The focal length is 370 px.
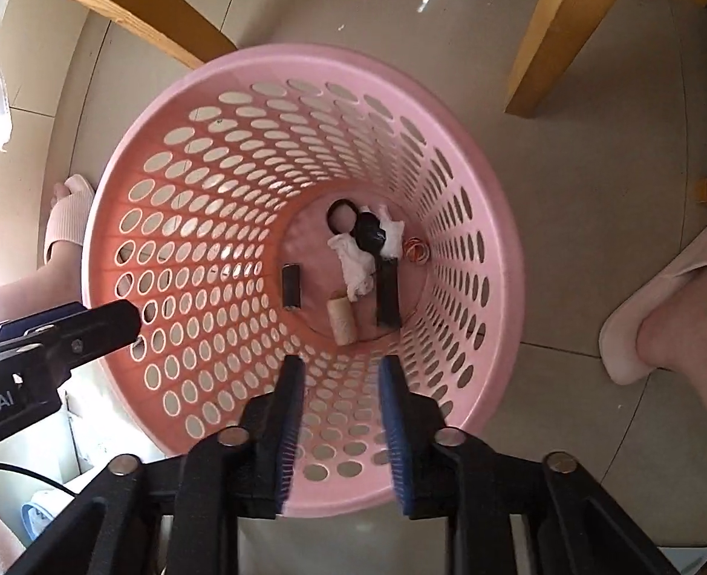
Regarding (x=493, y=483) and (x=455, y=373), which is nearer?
(x=493, y=483)

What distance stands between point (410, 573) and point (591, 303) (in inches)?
17.15

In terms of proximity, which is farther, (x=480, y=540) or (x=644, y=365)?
(x=644, y=365)

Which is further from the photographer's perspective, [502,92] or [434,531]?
[434,531]

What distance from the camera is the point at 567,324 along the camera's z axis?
0.34 meters

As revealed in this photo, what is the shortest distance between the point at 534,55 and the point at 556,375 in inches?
12.31

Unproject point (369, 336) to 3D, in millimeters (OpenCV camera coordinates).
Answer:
(17, 50, 381)

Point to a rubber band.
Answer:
(417, 248)

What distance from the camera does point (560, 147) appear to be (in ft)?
1.05

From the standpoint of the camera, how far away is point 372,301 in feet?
1.23

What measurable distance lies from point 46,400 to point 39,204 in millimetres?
539

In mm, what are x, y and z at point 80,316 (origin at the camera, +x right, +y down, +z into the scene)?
(-104, 13, 115)

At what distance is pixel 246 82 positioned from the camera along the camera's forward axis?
17.0cm

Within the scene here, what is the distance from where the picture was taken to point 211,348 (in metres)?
0.28

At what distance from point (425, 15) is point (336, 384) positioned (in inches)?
15.60

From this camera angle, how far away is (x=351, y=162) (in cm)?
29.3

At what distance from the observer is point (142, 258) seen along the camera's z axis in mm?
231

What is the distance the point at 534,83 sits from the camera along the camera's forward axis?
0.25 meters
